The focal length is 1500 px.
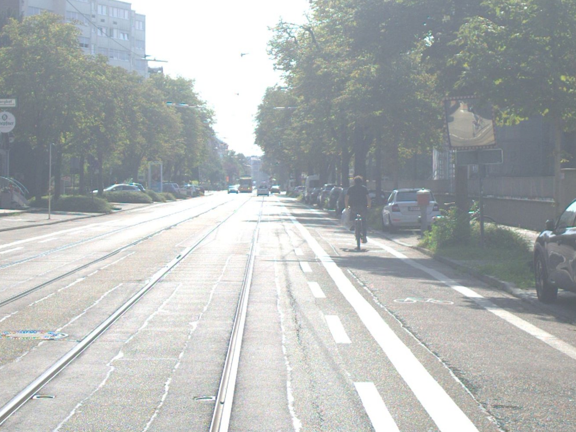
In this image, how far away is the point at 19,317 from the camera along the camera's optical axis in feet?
54.8

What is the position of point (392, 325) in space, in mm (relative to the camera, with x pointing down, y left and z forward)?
(1189, -1144, 16441)

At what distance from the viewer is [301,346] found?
551 inches

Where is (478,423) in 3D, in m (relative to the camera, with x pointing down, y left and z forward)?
(1.34, -1.24, 9.76)

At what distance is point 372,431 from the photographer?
30.2 ft

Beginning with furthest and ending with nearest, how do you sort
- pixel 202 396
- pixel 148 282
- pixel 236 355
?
pixel 148 282 → pixel 236 355 → pixel 202 396

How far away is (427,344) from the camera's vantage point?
14610 mm

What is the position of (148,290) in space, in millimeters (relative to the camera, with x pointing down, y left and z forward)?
(1029, 1942, 20780)

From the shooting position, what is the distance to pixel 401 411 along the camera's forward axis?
10.1 m

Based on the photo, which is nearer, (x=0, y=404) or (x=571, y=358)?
(x=0, y=404)

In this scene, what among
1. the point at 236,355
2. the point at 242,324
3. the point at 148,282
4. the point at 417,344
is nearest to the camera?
the point at 236,355

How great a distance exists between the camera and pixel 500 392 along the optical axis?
11279mm

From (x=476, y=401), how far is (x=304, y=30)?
6225 cm

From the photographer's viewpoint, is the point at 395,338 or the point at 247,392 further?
the point at 395,338

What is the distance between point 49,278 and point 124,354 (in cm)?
1047

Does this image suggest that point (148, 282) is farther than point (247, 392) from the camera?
Yes

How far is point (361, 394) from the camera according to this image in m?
10.7

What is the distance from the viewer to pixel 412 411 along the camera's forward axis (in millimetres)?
10142

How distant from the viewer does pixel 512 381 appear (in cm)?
1192

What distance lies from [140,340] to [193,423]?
498 cm

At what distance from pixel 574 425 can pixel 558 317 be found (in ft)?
29.3

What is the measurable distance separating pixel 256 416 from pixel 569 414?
7.37 feet

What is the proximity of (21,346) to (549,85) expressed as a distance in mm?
12679
